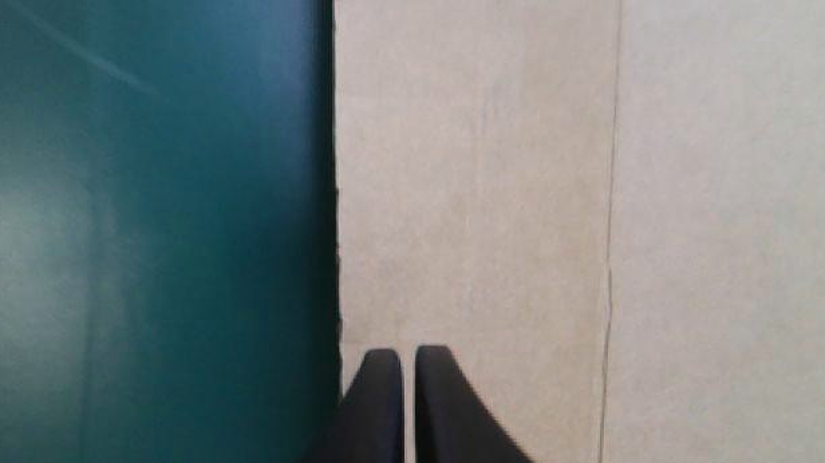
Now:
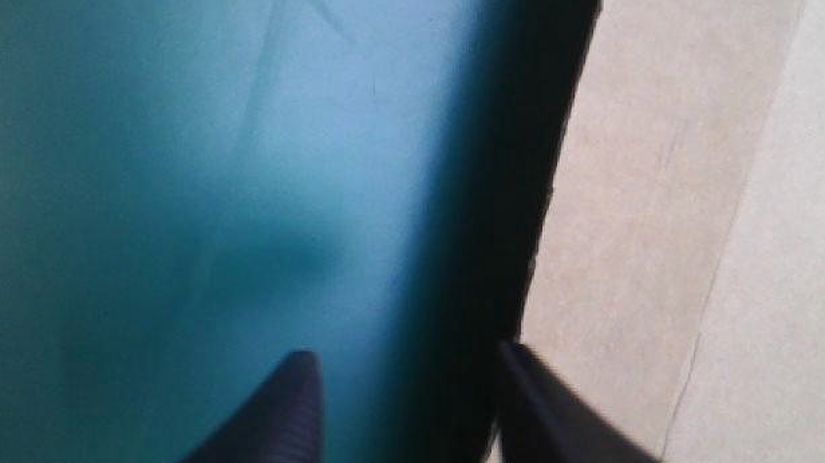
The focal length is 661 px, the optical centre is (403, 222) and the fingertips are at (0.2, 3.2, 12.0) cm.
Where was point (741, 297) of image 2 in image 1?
[649, 228]
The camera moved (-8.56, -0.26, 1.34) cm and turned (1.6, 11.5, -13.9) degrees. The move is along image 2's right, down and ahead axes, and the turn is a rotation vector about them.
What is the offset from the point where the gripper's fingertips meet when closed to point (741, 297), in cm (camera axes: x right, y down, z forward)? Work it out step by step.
Same point in image 1: (649, 228)
Lens distortion: small
Without the rotation = (649, 228) rotated by (-1.6, -11.5, 13.9) degrees = (498, 286)
Disparity in x = 498 - 741 = -243 px
Pixels from centre = 498 - 403 = 95 px
Depth = (focal length · move right - pixels from centre · move ahead) / disparity = (661 · (-8.56) - 95 · 1.34) / (-243) = (-5658.16 - 127.3) / (-243) = -5785.46 / (-243) = 23.8 cm
Right of the camera ≈ 12.0 cm
Down from the camera ≈ 2.7 cm
Offset = (right, down, depth) - fingertips = (12.0, 2.7, 23.8) - (0.2, 3.2, 12.0) = (11.8, -0.5, 11.8) cm
If I closed now, would that point be between the fingertips? no
